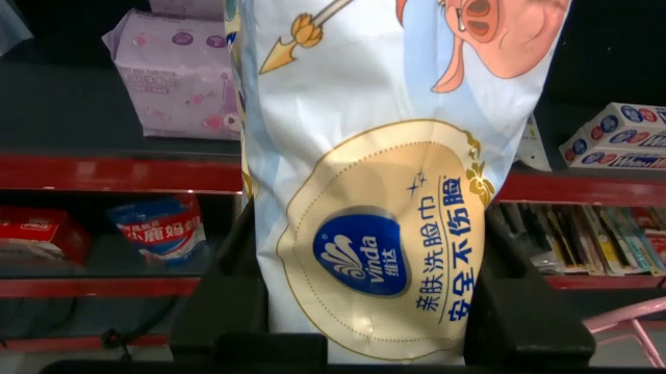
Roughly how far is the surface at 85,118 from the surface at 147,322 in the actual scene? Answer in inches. Straight line: 31.3in.
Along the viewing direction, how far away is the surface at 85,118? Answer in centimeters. 38.3cm, roughly.
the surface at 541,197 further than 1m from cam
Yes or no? No
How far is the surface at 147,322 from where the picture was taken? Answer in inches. It's 38.5in away.
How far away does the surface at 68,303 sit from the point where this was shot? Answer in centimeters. Roughly 97.0cm.
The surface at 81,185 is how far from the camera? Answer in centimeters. 37.3cm from the camera.
